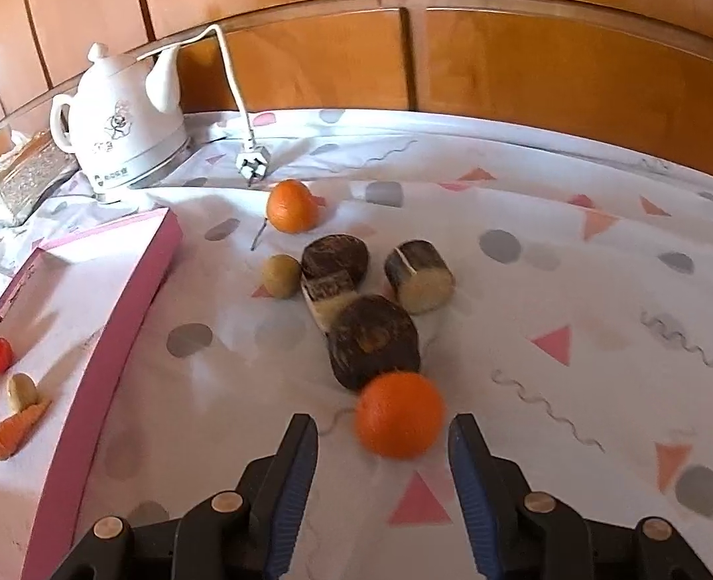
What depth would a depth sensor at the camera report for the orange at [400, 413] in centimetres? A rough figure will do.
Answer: roughly 16 centimetres
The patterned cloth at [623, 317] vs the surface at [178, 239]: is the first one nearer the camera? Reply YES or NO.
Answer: YES
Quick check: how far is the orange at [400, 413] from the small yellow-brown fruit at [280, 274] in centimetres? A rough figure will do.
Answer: roughly 12 centimetres
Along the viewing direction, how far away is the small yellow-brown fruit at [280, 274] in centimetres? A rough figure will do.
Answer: roughly 25 centimetres
